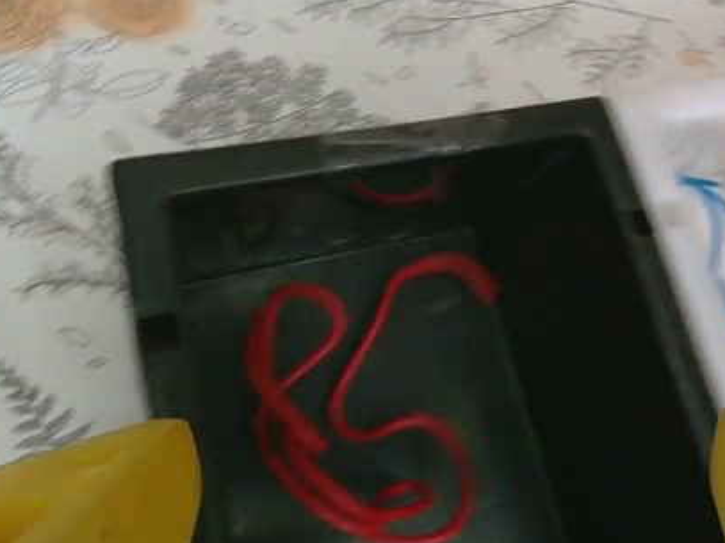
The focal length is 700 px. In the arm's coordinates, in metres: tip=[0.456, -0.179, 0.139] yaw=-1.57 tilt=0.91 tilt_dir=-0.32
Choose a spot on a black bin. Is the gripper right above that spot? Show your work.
Black bin: at (569, 385)
Going straight down, the gripper lands at: (300, 469)
Error right in the picture ≈ 0.071 m
Error up in the picture ≈ 0.022 m
Picture right, in the arm's axes = (cos(yaw), sin(yaw)) = (cos(-1.57), sin(-1.57)) = (0.001, -1.000)
Picture up, in the arm's axes = (-sin(yaw), cos(yaw)) = (1.000, 0.001)
Move = error right × picture right + error up × picture up = 0.071 × (0.001, -1.000) + 0.022 × (1.000, 0.001) = (0.022, -0.071) m
New position = tip + move = (0.456, -0.179) + (0.022, -0.071) = (0.478, -0.250) m
Length of the move = √(0.022² + (-0.071)²) = 0.074 m
Lined up (within 0.02 m)? 0.074 ≥ 0.02, so no
